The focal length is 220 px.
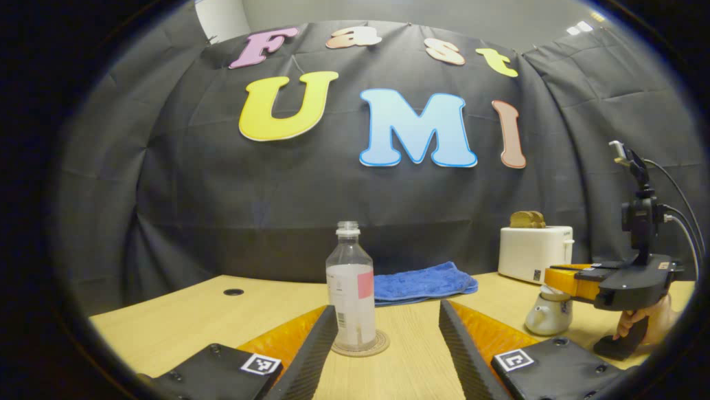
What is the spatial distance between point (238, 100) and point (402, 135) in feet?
2.058

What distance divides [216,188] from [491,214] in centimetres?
90.4

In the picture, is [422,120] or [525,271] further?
[422,120]

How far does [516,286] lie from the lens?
0.424 m

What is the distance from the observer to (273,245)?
61.7 cm

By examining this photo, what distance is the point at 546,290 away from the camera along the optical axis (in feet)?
0.645

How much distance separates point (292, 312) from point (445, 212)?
513mm

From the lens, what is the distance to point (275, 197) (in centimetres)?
62.1

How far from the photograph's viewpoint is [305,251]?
614 mm

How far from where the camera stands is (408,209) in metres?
0.607

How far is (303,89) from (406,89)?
14.16 inches

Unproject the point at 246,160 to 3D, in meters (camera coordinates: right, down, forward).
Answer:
(-0.350, -0.146, 0.636)

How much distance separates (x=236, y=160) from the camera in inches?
25.07

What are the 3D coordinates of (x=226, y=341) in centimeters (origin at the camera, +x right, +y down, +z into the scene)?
(-22.8, 25.9, 24.5)

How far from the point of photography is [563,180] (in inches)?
24.69

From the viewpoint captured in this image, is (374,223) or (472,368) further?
(374,223)

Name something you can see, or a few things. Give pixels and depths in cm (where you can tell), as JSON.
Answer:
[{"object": "small pale teapot", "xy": [548, 312], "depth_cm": 17.6}, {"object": "clear water bottle", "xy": [351, 291]}, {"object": "round coaster", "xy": [377, 345], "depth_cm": 26.6}]

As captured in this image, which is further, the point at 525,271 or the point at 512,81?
the point at 512,81
